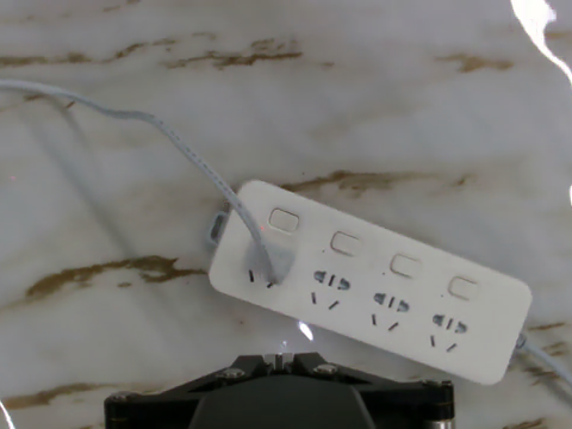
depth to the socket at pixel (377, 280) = 341 millimetres
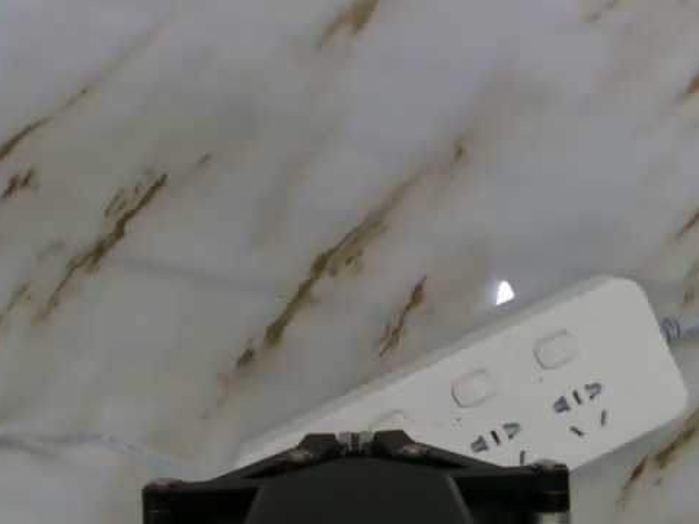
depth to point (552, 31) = 324 millimetres
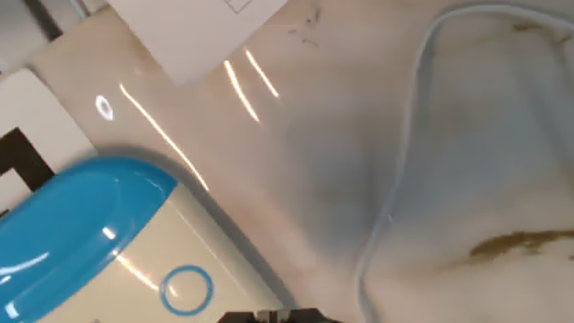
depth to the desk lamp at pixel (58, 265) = 315 millimetres
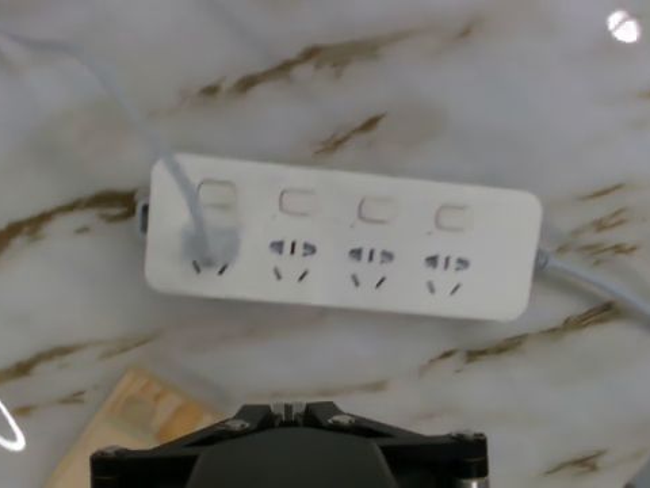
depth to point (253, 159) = 337 millimetres
